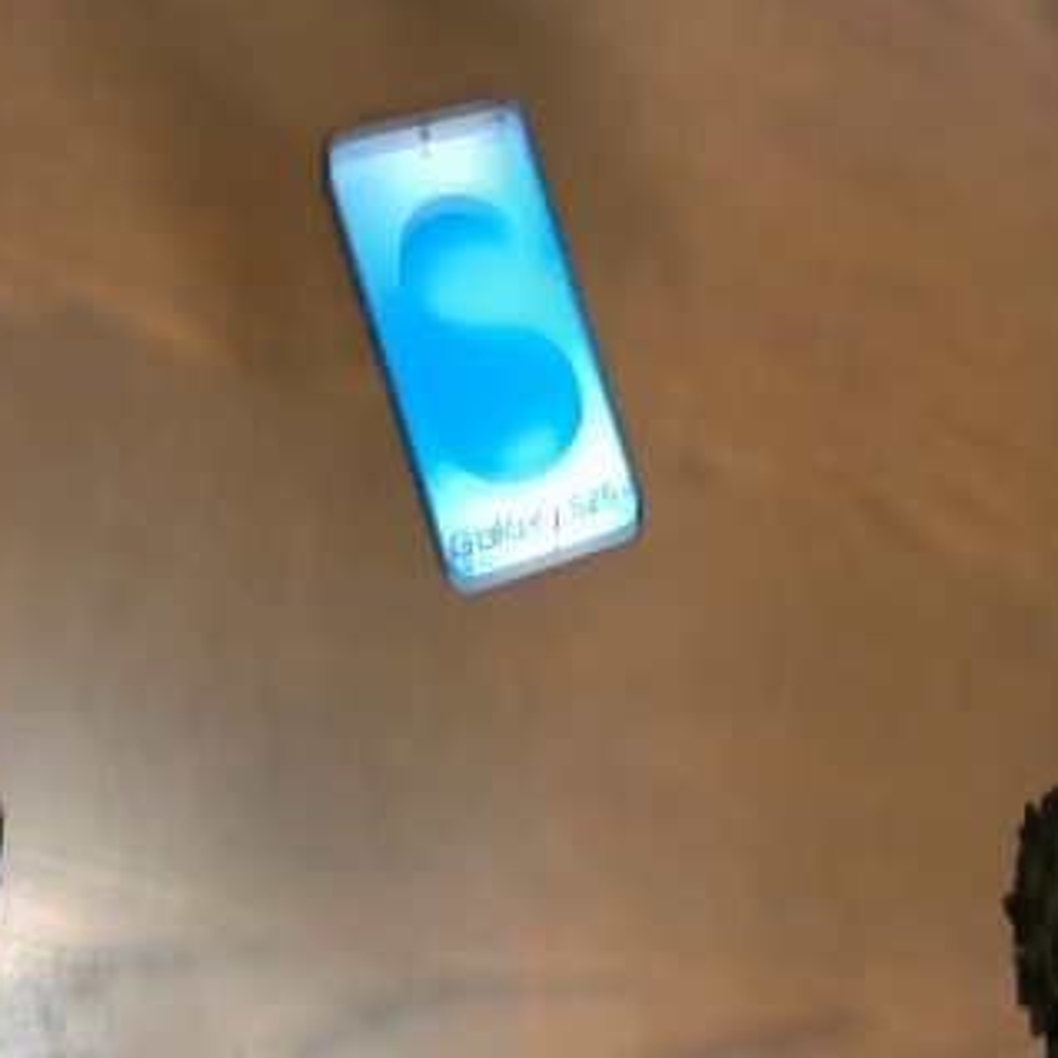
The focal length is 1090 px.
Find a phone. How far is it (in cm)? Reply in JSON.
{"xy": [437, 187], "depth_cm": 37.8}
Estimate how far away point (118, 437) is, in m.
0.349
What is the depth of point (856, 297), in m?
0.429
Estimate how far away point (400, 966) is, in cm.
36.1
